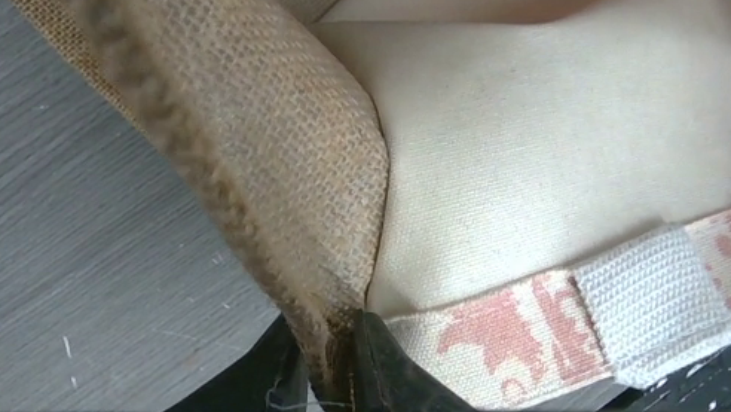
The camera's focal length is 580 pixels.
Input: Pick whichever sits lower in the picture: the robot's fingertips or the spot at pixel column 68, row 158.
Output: The robot's fingertips.
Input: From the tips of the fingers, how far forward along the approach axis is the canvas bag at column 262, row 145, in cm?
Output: 2.1 cm.
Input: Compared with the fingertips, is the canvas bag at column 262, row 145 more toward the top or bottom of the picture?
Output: Top.
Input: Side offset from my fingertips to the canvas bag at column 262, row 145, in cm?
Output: Left 1.5 cm.
